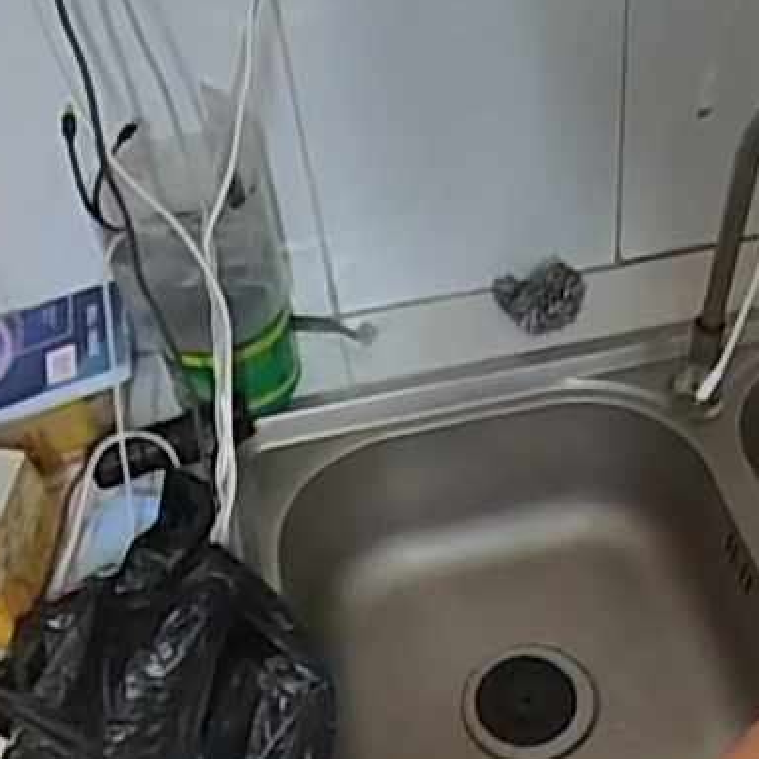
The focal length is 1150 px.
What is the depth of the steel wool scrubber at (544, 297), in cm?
95.4
